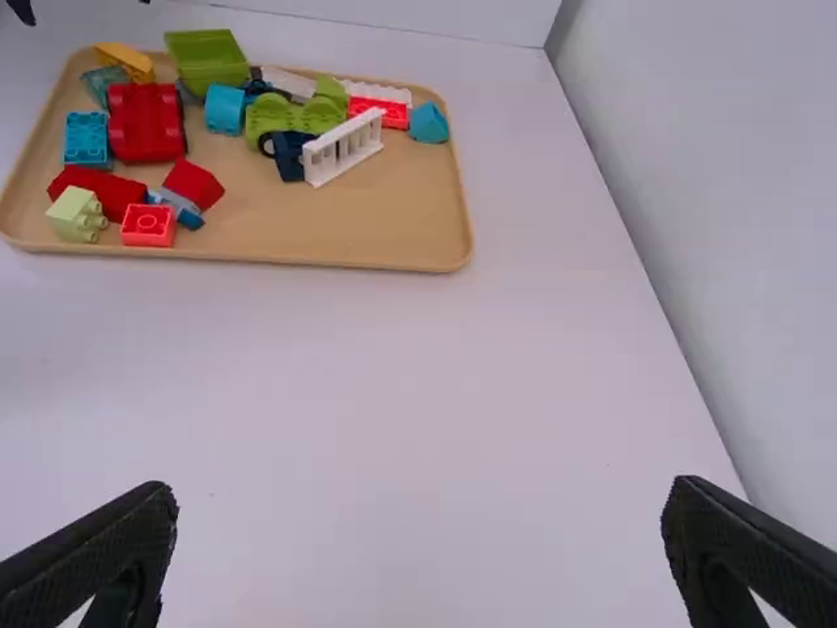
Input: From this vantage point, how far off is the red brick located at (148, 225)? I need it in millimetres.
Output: 395 millimetres
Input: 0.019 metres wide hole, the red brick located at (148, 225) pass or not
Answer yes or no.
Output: no
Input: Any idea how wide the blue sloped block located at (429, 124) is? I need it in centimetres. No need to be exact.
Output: 4 centimetres
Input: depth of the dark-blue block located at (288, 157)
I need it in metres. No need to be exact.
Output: 0.45 metres
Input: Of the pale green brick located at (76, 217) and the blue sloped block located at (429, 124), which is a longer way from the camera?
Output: the blue sloped block
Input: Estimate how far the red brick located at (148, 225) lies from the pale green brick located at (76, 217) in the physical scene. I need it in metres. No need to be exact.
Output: 0.05 metres
